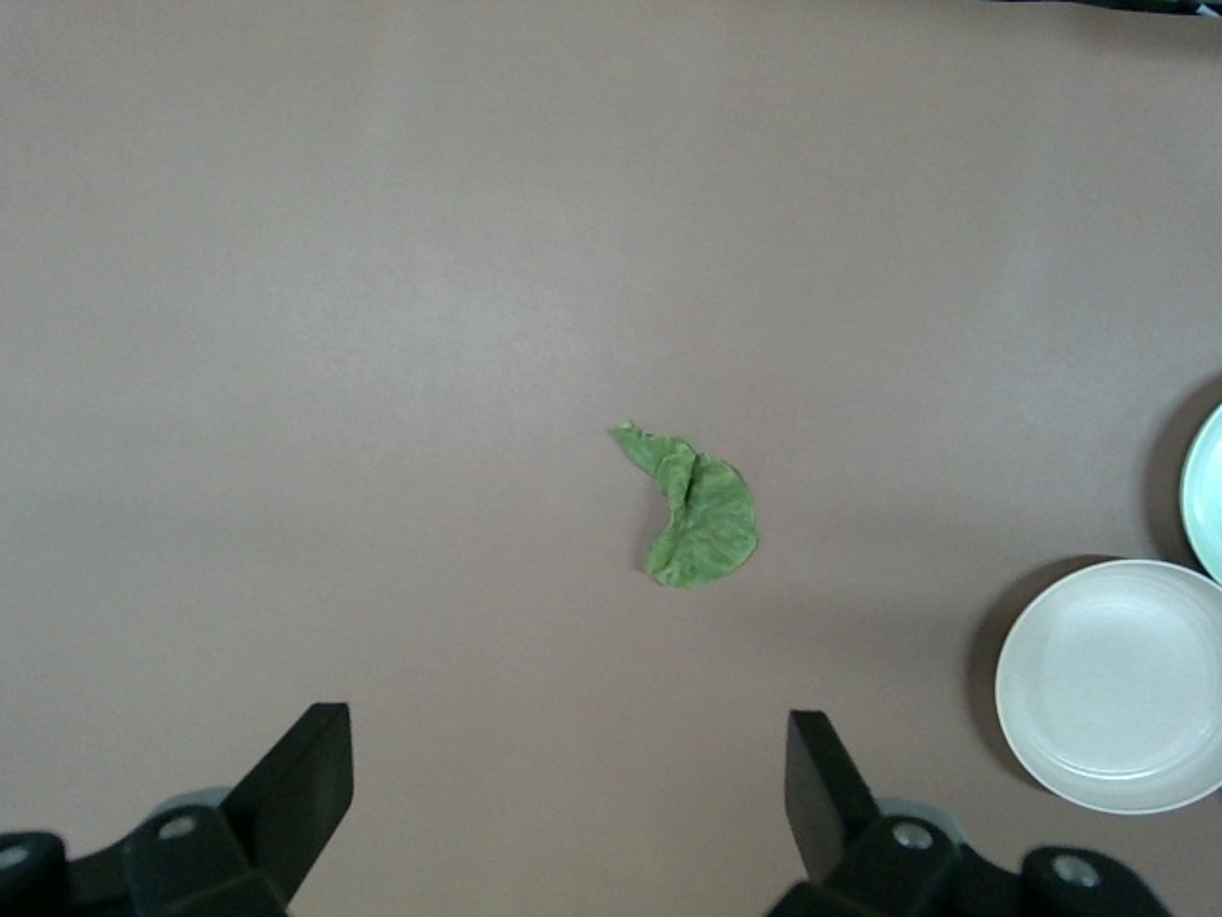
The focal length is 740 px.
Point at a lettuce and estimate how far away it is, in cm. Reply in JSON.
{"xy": [697, 512], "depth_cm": 59.7}
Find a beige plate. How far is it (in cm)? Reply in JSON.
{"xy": [1117, 684], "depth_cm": 57.7}
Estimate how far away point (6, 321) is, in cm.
64.9
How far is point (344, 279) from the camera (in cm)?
61.8
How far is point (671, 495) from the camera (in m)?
0.593
